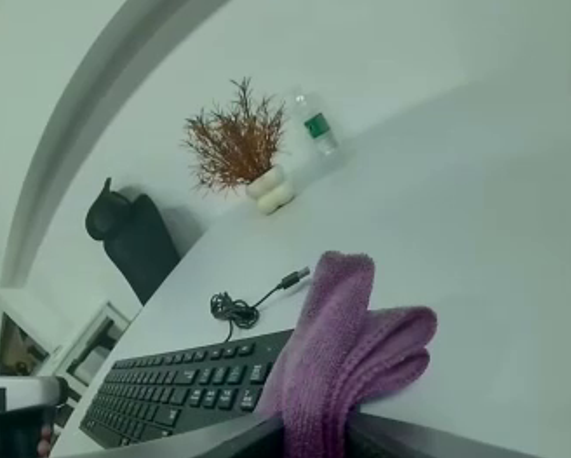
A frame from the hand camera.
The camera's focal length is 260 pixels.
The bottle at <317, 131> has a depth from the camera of 79.4cm.
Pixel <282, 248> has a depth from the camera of 37.6cm.
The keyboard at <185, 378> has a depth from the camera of 20.4cm.
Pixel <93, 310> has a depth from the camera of 166.5cm.
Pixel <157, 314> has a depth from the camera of 49.9cm.
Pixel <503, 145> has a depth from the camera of 26.0cm.
